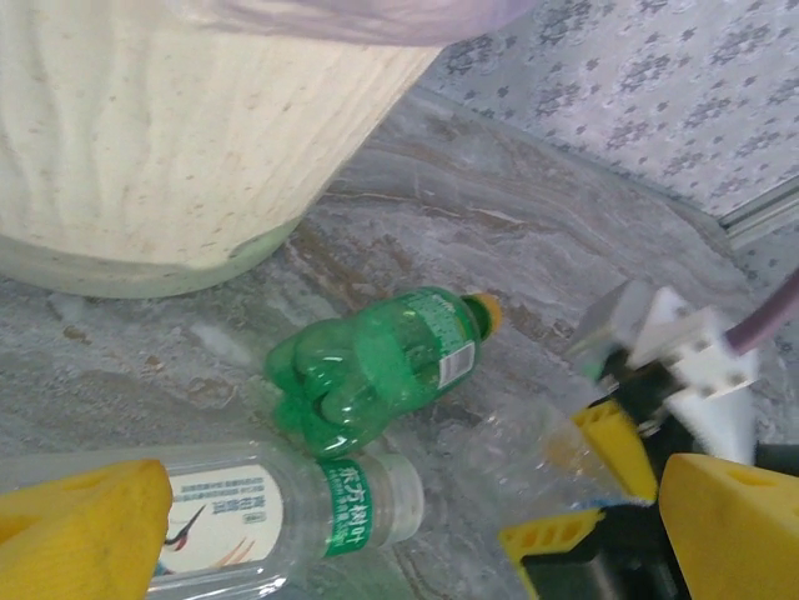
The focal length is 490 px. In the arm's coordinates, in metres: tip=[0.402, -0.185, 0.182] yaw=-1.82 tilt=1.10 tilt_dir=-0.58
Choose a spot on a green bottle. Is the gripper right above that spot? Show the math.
Green bottle: at (351, 374)
Going straight down, the gripper lands at: (253, 536)
Gap right in the picture ≈ 0.032 m
Gap up in the picture ≈ 0.066 m
Picture right, in the arm's axes = (cos(yaw), sin(yaw)) = (cos(-1.82), sin(-1.82)) = (-0.247, -0.969)
Picture up, in the arm's axes = (-sin(yaw), cos(yaw)) = (0.969, -0.247)
Move = gap right · picture right + gap up · picture up = 0.032 · (-0.247, -0.969) + 0.066 · (0.969, -0.247) = (0.056, -0.047) m
Target = tip + move = (0.402, -0.185) + (0.056, -0.047) = (0.458, -0.232) m
Distance to move = √(0.056² + (-0.047)²) = 0.073 m
Lined up (within 0.02 m)? 0.073 ≥ 0.02, so no
